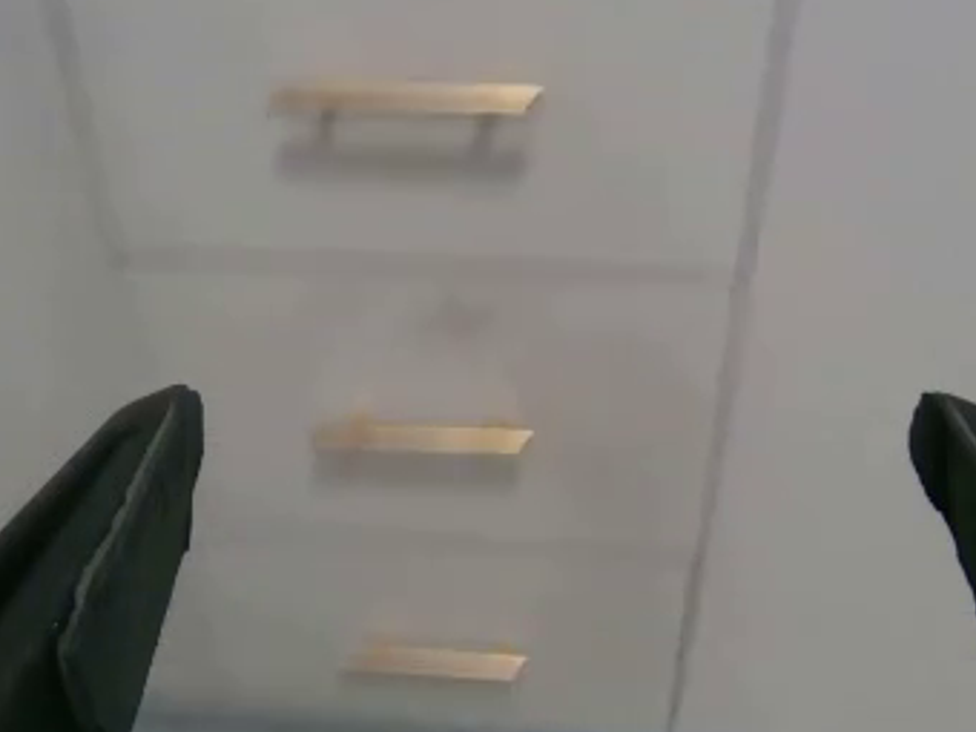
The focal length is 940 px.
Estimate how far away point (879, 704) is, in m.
0.801
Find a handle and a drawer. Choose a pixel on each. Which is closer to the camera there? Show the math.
Handle: at (348, 437), depth: about 67.6 cm
Drawer: at (618, 15), depth: about 49.6 cm
Depths: 49.6 < 67.6
Answer: drawer
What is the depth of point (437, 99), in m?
0.518
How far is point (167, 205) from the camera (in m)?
0.581
